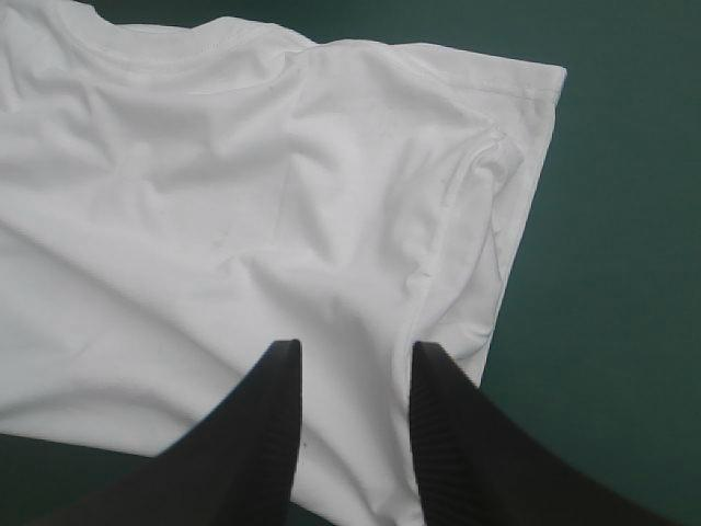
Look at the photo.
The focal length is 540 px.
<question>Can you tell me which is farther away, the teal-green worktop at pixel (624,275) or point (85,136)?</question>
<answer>point (85,136)</answer>
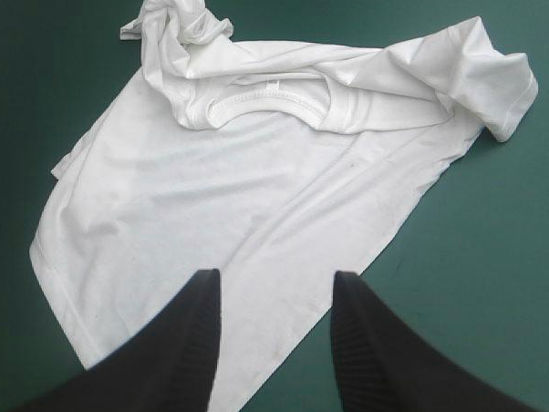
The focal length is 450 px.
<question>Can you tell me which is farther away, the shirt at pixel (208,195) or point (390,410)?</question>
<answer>the shirt at pixel (208,195)</answer>
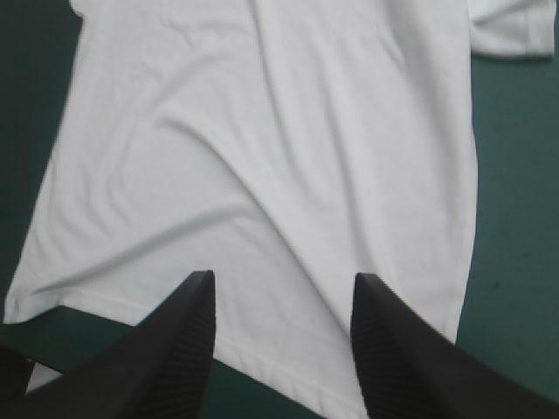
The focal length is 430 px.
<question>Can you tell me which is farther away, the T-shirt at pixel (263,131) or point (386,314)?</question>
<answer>the T-shirt at pixel (263,131)</answer>
